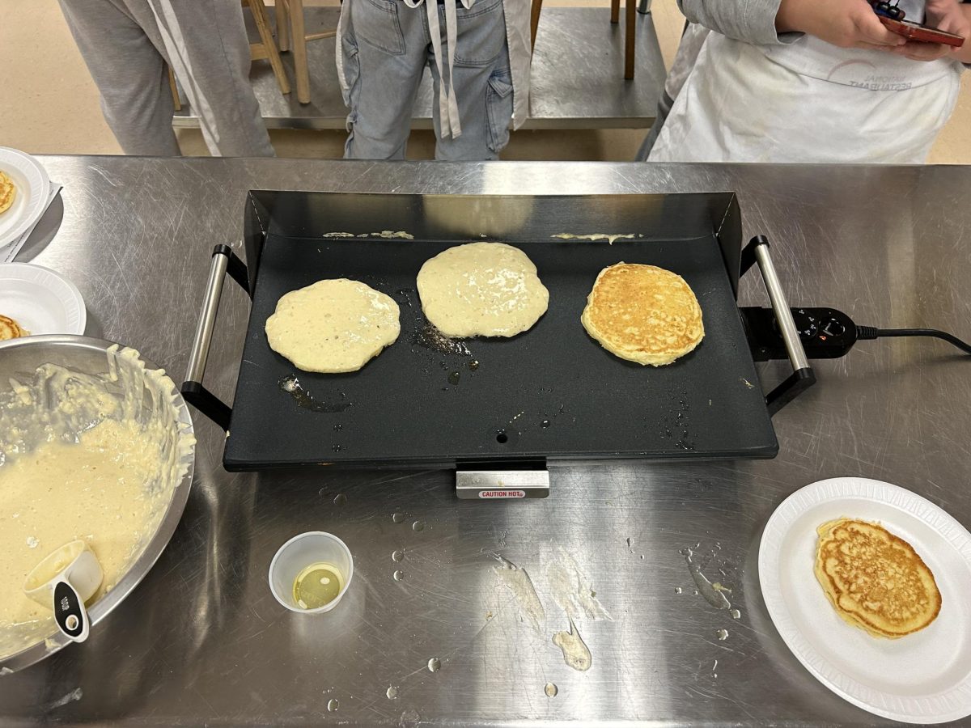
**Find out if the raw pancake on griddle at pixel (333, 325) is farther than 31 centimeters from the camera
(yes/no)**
Yes

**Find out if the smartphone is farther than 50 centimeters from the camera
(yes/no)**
Yes

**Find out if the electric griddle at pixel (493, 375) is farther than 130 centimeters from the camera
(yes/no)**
No

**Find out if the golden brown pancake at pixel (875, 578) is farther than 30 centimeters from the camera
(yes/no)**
Yes

